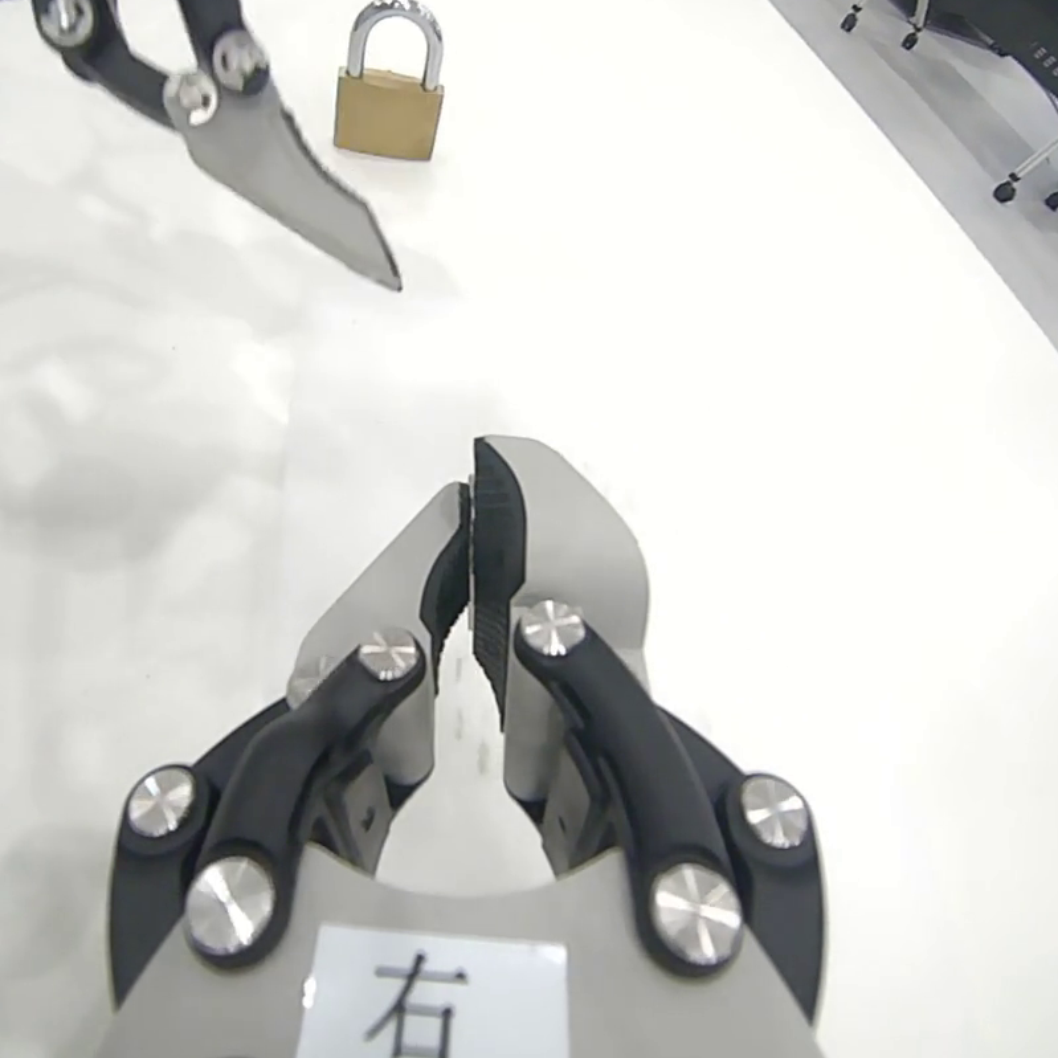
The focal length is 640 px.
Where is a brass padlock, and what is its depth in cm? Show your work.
Pixel: (384, 114)
Endpoints: (344, 67), (439, 85)
Size in the image = sqrt((439 - 344)**2 + (85 - 67)**2) = 97 px
True size ~ 4.0 cm
Depth = focal length * true size / size in the image = 640 * 4.0 / 97 = 26.4 cm
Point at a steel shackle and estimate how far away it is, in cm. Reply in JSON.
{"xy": [396, 7], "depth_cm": 23.6}
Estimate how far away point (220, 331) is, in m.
0.220
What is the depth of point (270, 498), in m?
0.195
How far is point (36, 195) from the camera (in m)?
0.233
